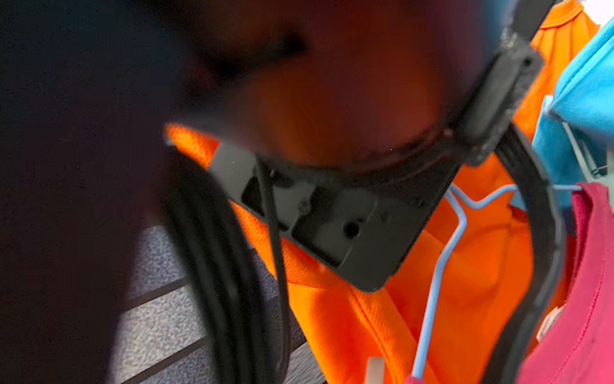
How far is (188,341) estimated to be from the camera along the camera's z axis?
0.554m

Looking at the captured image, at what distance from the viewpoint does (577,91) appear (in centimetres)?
20.2

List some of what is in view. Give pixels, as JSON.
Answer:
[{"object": "light-blue wire hanger", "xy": [434, 284]}]

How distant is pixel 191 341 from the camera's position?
0.557 metres

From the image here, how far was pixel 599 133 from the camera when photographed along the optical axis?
0.198 m

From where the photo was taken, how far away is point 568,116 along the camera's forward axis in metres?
0.206
